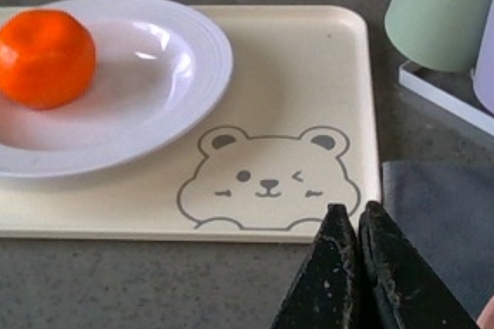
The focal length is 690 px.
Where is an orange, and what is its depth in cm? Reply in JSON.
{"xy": [44, 51], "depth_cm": 47.9}
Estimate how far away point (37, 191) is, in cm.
44.6
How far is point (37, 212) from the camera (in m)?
0.430
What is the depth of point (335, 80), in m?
0.541
